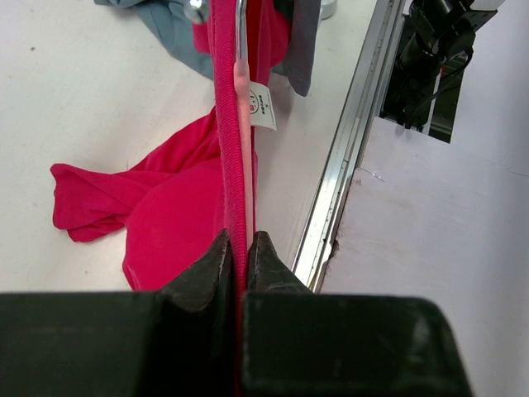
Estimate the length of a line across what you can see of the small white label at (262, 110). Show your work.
Actual span: about 2.3 cm
Opposite edges: (261, 84), (263, 127)
Span in pixels = sqrt((263 - 261)^2 + (127 - 84)^2) = 43 px
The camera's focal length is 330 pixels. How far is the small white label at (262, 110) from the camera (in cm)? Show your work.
Depth = focal length * actual span / span in pixels = 330 * 2.3 / 43 = 17.7 cm
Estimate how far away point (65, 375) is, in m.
0.030
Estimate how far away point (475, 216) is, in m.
0.457
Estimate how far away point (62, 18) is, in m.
0.514
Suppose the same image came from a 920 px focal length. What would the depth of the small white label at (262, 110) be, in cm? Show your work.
Depth = focal length * actual span / span in pixels = 920 * 2.3 / 43 = 49.2 cm
